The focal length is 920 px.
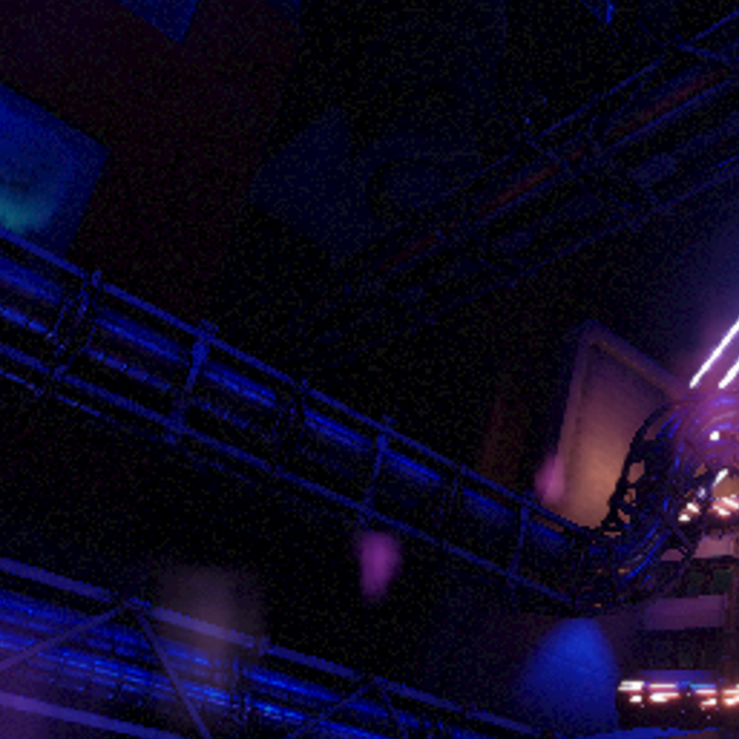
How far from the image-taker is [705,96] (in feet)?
65.9

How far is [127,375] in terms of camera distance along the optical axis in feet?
68.0

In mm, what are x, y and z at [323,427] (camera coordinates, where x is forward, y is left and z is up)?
(22599, 1002, -1548)

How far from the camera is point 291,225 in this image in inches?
2080

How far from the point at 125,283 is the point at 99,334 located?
11.6m

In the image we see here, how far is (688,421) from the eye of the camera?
30231mm

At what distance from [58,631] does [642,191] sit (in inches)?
674

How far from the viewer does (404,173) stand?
41239mm

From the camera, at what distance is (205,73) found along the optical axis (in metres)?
35.3

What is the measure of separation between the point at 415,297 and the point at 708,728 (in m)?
18.7

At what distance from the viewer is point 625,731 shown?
108 ft

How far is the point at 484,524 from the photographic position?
24.7m

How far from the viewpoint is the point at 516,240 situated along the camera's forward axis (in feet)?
86.3

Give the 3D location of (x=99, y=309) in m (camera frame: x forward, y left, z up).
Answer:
(20.37, 5.46, 1.04)

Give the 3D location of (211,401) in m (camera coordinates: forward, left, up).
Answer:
(21.33, 3.42, -0.89)

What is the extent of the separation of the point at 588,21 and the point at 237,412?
173 ft
